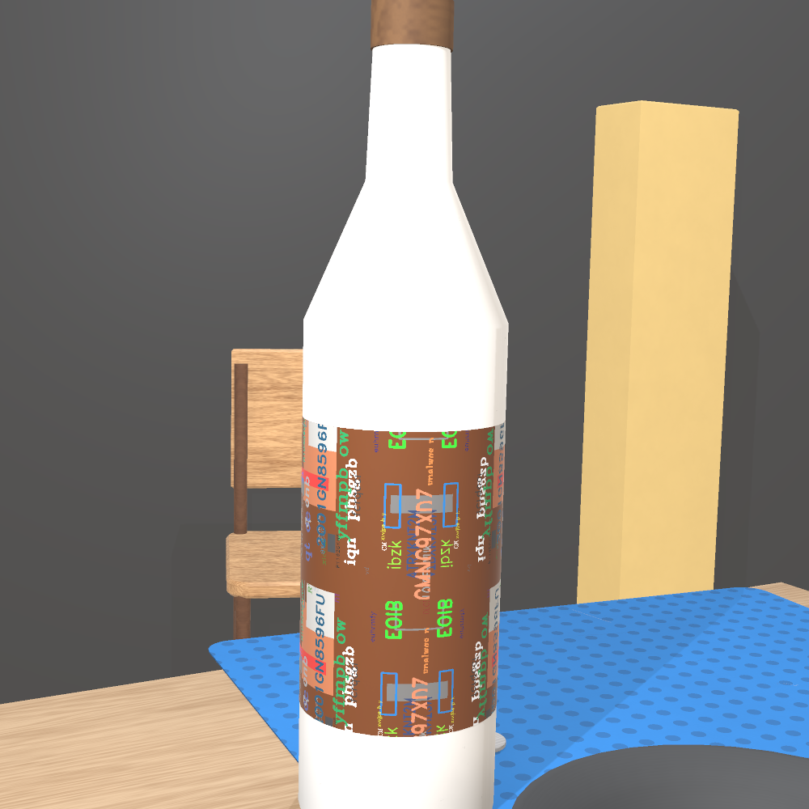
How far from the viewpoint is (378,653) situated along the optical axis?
1.468ft

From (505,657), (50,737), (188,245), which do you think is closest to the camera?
(50,737)

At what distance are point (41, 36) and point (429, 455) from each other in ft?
8.114

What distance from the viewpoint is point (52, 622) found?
2814 mm

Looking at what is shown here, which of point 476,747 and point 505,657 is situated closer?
point 476,747

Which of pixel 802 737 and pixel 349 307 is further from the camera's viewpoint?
pixel 802 737

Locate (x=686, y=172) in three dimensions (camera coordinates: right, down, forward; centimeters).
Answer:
(58.3, -47.9, 261.5)

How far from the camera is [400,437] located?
1.434 ft

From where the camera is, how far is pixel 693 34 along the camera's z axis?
2.847 metres

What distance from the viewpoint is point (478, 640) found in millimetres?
460

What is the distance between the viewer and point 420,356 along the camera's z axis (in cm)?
43.4

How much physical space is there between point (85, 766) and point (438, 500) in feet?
0.651

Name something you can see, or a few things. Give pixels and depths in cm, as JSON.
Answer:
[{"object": "bottle", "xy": [403, 463], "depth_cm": 43.8}]

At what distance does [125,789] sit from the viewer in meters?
0.498

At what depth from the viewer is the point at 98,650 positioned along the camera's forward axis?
9.306 feet

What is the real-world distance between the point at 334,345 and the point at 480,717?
14.8cm

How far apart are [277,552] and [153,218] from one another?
0.787m

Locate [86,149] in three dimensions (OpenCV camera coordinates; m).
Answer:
(-0.677, -0.544, 2.694)
